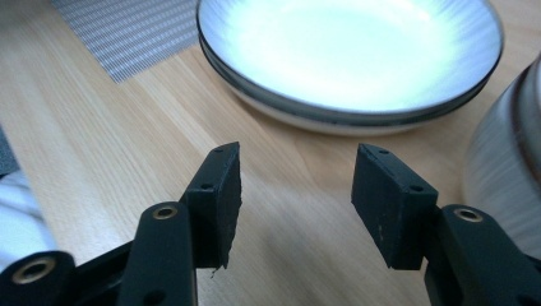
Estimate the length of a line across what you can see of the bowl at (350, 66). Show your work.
True span ≈ 14.1 cm
Opposite edges: (213, 67), (494, 67)
Span in pixels = 494 − 213 = 281 px
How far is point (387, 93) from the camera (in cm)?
16.4
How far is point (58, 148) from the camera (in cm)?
15.8
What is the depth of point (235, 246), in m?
0.128
